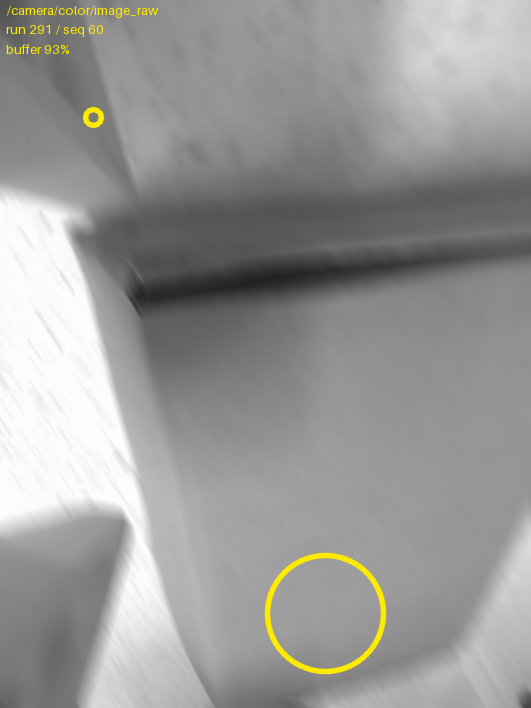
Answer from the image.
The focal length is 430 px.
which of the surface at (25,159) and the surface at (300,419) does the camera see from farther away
The surface at (300,419) lies farther out.
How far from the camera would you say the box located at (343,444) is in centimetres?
Close to 14.3 cm.
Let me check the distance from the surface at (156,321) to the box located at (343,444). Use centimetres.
Roughly 7.5 cm.
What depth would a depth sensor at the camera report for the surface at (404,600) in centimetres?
The depth is 21.6 cm.
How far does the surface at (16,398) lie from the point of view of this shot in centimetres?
That's 16.8 cm.
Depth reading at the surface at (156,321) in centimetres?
10.5 cm or so.
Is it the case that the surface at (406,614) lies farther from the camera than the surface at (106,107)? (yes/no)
yes
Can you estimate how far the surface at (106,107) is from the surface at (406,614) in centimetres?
Looks like 25.7 cm.
